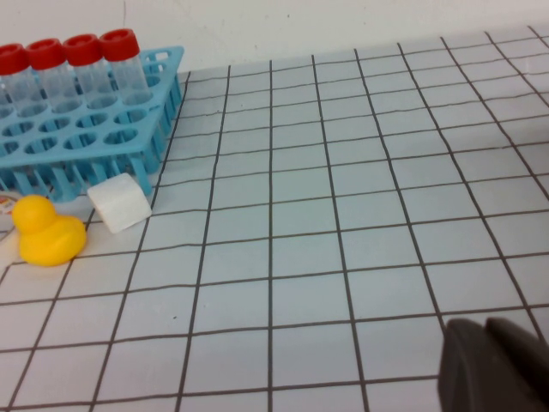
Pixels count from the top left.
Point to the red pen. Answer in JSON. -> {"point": null}
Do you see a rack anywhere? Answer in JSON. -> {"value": true}
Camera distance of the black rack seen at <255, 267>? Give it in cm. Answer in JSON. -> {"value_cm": null}
